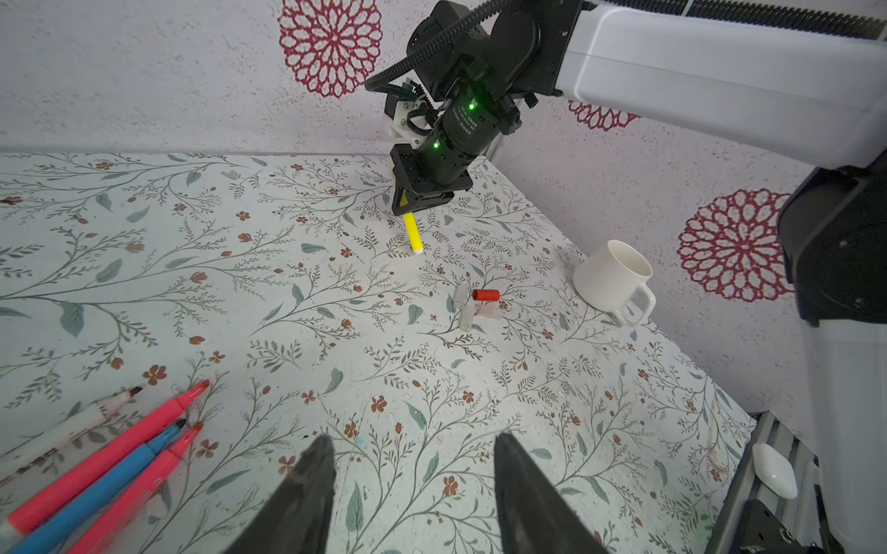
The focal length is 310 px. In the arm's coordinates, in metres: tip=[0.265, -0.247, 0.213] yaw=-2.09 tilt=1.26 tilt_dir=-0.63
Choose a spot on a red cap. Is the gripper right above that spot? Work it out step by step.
Red cap: pixel (485, 294)
Spot straight below the gripper: (324, 543)
Error right in the image ~ 0.176 m
Error up in the image ~ 0.268 m
Image right, in the arm's axes = (cos(yaw), sin(yaw)) = (cos(-2.09), sin(-2.09)) = (-0.496, -0.868)
Image up, in the arm's axes = (-sin(yaw), cos(yaw)) = (0.868, -0.496)
Move = error right * image right + error up * image up = 0.176 * (-0.496, -0.868) + 0.268 * (0.868, -0.496) = (0.145, -0.286) m
Goal = tip + move = (0.265, -0.247) + (0.145, -0.286) = (0.410, -0.533) m
Distance to move = sqrt(0.145**2 + (-0.286)**2) = 0.321 m
Lined up (within 0.02 m)? 0.321 >= 0.02, so no
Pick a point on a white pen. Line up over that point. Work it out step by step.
White pen: pixel (67, 427)
Spot straight below the gripper: (324, 543)
Error right in the image ~ -0.193 m
Error up in the image ~ 0.055 m
Image right, in the arm's axes = (cos(yaw), sin(yaw)) = (cos(-2.09), sin(-2.09)) = (-0.496, -0.868)
Image up, in the arm's axes = (-sin(yaw), cos(yaw)) = (0.868, -0.496)
Move = error right * image right + error up * image up = -0.193 * (-0.496, -0.868) + 0.055 * (0.868, -0.496) = (0.143, 0.140) m
Goal = tip + move = (0.265, -0.247) + (0.143, 0.140) = (0.408, -0.107) m
Distance to move = sqrt(0.143**2 + 0.140**2) = 0.200 m
Lined up before the move (within 0.02 m)? 0.200 >= 0.02, so no
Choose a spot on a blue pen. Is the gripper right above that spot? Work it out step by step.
Blue pen: pixel (105, 484)
Spot straight below the gripper: (324, 543)
Error right in the image ~ -0.153 m
Error up in the image ~ 0.026 m
Image right, in the arm's axes = (cos(yaw), sin(yaw)) = (cos(-2.09), sin(-2.09)) = (-0.496, -0.868)
Image up, in the arm's axes = (-sin(yaw), cos(yaw)) = (0.868, -0.496)
Move = error right * image right + error up * image up = -0.153 * (-0.496, -0.868) + 0.026 * (0.868, -0.496) = (0.098, 0.120) m
Goal = tip + move = (0.265, -0.247) + (0.098, 0.120) = (0.363, -0.127) m
Distance to move = sqrt(0.098**2 + 0.120**2) = 0.155 m
Lined up (within 0.02 m)? 0.155 >= 0.02, so no
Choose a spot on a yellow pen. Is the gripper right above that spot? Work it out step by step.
Yellow pen: pixel (412, 234)
Spot straight below the gripper: (324, 543)
Error right in the image ~ 0.060 m
Error up in the image ~ 0.337 m
Image right, in the arm's axes = (cos(yaw), sin(yaw)) = (cos(-2.09), sin(-2.09)) = (-0.496, -0.868)
Image up, in the arm's axes = (-sin(yaw), cos(yaw)) = (0.868, -0.496)
Move = error right * image right + error up * image up = 0.060 * (-0.496, -0.868) + 0.337 * (0.868, -0.496) = (0.263, -0.219) m
Goal = tip + move = (0.265, -0.247) + (0.263, -0.219) = (0.528, -0.466) m
Distance to move = sqrt(0.263**2 + (-0.219)**2) = 0.342 m
Lined up (within 0.02 m)? 0.342 >= 0.02, so no
